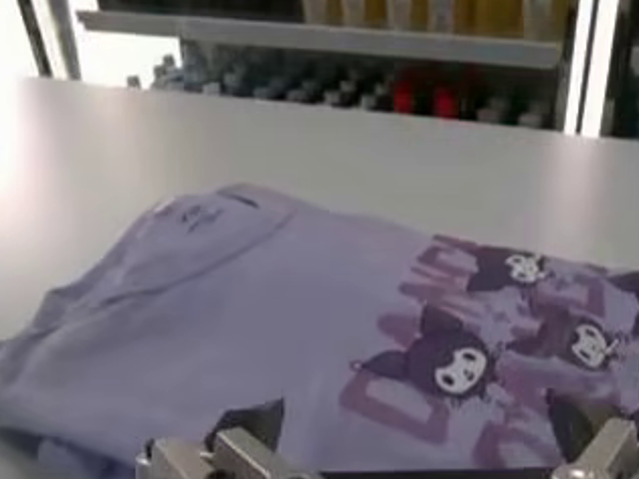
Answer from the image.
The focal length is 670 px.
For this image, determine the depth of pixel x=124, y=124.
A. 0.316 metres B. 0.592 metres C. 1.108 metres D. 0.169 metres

B

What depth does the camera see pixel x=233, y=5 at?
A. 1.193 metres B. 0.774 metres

A

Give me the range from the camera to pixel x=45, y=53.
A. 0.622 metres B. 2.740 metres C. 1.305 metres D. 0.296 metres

C

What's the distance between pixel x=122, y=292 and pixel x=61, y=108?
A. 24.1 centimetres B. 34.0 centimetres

B

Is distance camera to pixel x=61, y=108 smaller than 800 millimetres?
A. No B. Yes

B

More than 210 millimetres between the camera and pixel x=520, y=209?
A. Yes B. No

A

